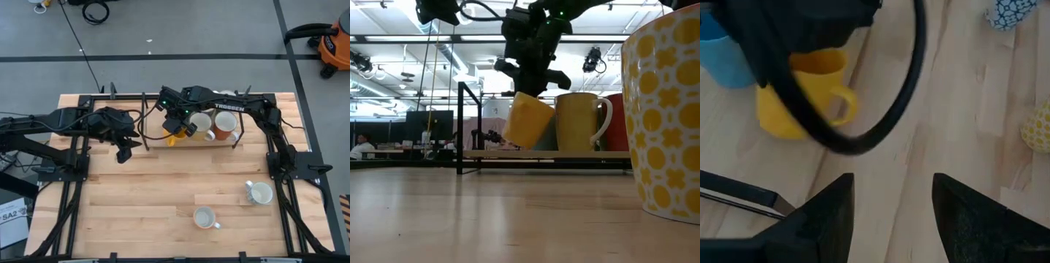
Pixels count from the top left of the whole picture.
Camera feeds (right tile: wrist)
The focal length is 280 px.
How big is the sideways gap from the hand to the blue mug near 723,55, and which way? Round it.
17 centimeters left.
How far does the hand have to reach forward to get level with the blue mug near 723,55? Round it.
22 centimeters.
